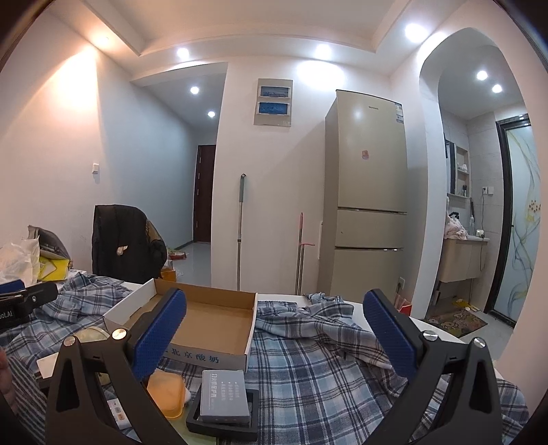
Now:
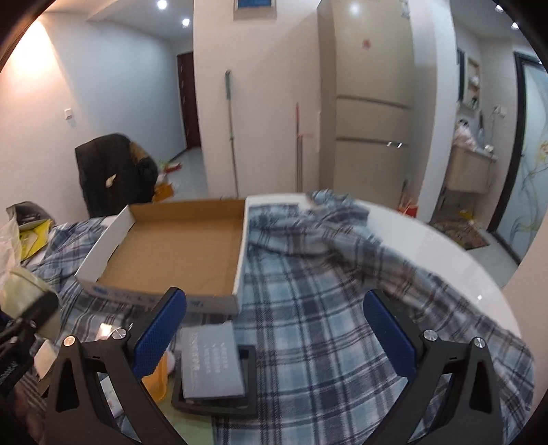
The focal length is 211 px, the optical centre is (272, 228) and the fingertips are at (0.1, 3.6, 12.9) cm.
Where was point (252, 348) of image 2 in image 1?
[256, 392]
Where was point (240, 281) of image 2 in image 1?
[249, 348]
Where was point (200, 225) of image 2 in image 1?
[215, 309]
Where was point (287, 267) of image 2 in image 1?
[285, 346]
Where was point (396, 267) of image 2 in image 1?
[370, 343]
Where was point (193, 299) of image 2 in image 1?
[211, 354]
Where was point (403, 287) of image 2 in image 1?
[376, 356]
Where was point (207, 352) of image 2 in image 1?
[223, 387]
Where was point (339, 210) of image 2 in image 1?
[329, 306]
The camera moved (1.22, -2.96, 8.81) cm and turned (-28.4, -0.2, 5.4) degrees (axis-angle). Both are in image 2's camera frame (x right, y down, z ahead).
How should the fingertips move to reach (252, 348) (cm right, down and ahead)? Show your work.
Match in image 1: (256, 392)
Lens distortion: too large to triangulate
Depth by eye ~ 16.3 cm
Right of the camera ~ -1.8 cm
Down from the camera ~ 10.6 cm
From the fingertips = (right, down, depth) - fingertips = (-1.8, 10.6, 16.3) - (0.1, 3.6, 12.9) = (-1.9, 7.0, 3.4) cm
Is that point where the fingertips would close? no
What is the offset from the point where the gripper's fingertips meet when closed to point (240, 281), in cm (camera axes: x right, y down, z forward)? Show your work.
Match in image 1: (249, 348)
Lens distortion: too large to triangulate
Depth by eye ~ 21.0 cm
Right of the camera ~ -3.4 cm
Down from the camera ~ 5.5 cm
From the fingertips = (right, down, depth) - fingertips = (-3.4, 5.5, 21.0) - (0.1, 3.6, 12.9) = (-3.5, 1.9, 8.1) cm
Is that point where the fingertips would close? no
